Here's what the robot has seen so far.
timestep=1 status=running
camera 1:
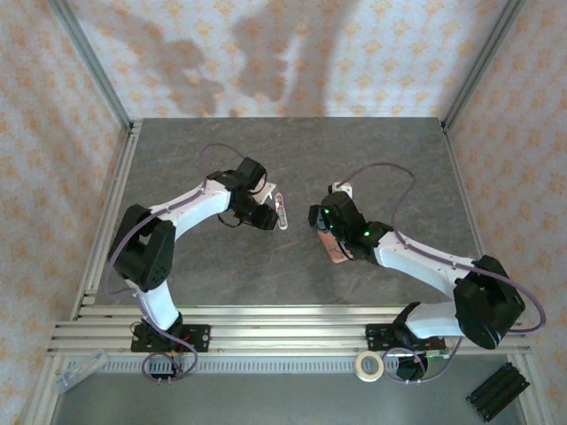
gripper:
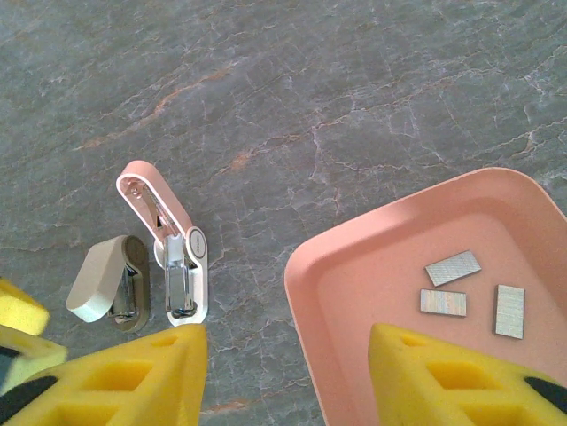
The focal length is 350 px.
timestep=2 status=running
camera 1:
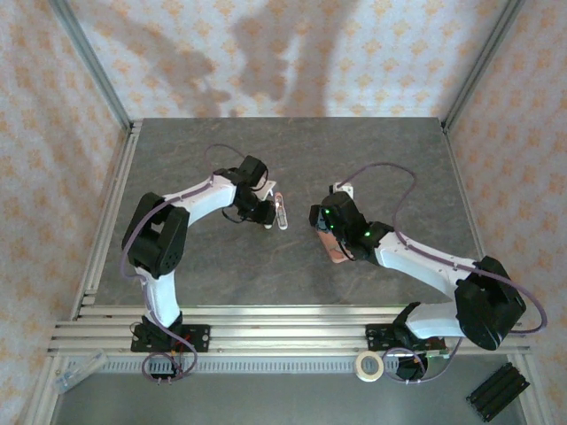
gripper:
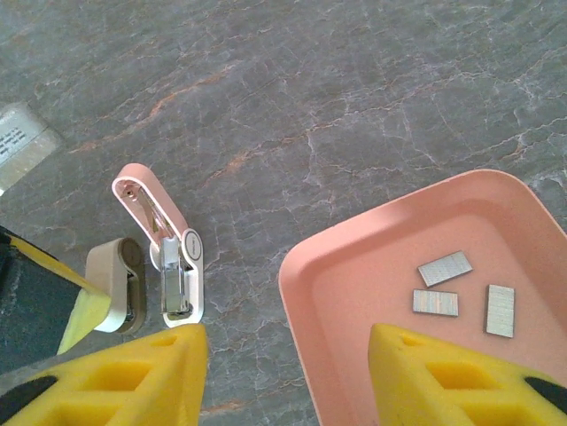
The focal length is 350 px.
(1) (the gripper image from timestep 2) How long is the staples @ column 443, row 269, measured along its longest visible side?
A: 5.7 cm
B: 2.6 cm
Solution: B
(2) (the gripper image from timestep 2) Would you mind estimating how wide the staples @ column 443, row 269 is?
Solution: 1.2 cm
